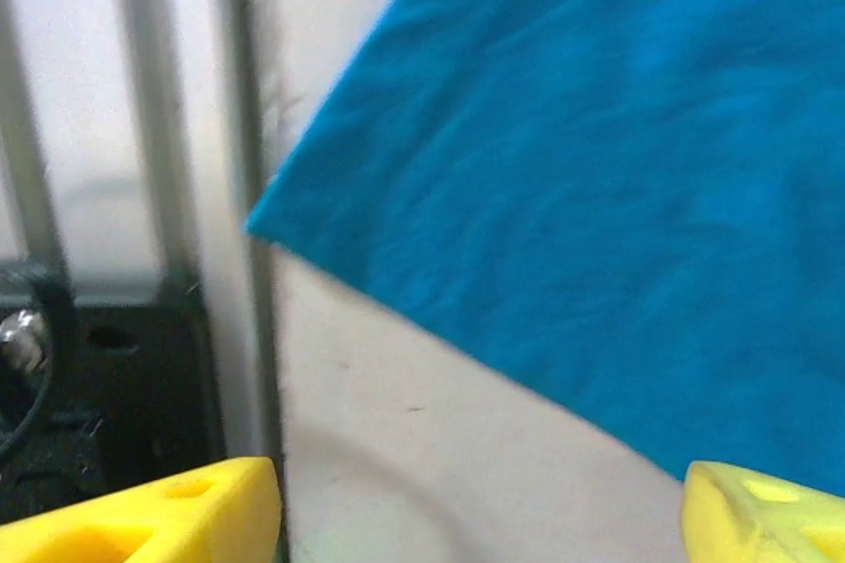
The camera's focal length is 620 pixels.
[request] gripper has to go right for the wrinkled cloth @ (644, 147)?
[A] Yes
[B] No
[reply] A
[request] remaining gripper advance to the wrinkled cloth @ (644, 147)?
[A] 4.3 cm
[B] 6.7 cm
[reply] B
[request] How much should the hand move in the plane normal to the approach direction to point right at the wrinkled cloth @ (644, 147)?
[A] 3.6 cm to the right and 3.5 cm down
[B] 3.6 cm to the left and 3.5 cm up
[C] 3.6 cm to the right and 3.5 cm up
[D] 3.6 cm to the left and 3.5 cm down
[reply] C
